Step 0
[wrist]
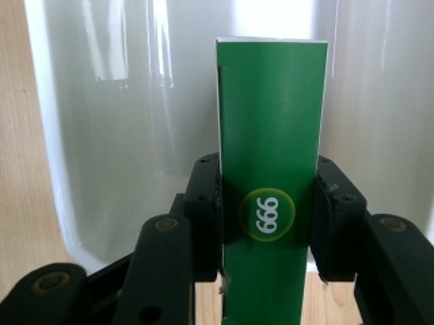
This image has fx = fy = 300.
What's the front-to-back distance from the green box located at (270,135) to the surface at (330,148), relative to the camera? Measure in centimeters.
15.9

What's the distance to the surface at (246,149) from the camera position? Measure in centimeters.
8.4

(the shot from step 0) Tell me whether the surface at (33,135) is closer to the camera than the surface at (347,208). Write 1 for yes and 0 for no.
0

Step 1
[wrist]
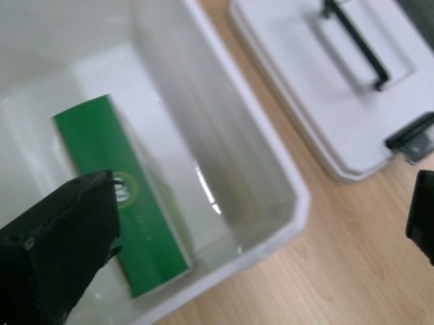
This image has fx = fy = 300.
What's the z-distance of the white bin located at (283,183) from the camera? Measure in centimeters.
16.7

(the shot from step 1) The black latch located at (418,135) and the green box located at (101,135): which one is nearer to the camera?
green box

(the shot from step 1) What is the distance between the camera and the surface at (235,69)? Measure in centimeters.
17.1

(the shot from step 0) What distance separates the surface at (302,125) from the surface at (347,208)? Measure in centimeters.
2.5

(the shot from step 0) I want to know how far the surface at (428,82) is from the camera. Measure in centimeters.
13.1

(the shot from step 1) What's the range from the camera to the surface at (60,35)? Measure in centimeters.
26.2

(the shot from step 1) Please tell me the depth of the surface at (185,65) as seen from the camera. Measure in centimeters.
25.2

